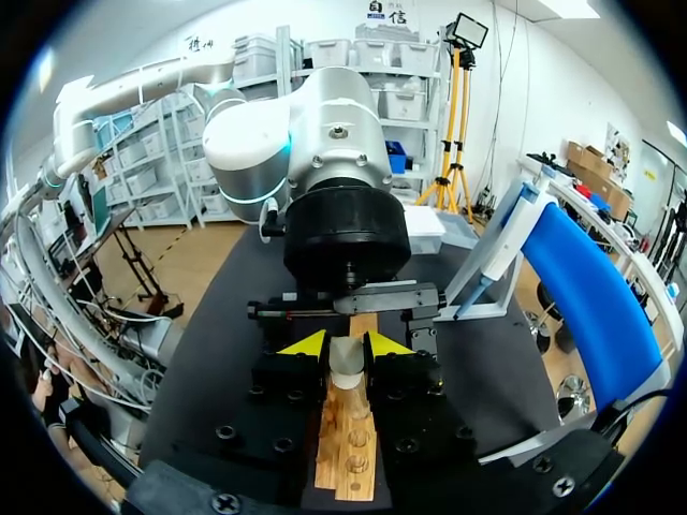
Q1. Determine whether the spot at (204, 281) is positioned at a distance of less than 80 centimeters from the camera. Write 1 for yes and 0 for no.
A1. 0

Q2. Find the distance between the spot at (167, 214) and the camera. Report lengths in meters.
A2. ~2.15 meters

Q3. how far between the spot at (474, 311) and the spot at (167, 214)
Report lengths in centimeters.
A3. ~312 centimeters

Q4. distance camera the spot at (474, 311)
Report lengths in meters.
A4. ~0.37 meters

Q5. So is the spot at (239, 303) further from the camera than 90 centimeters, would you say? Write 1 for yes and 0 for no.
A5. 0

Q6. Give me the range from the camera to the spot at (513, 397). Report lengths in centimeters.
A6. ~23 centimeters

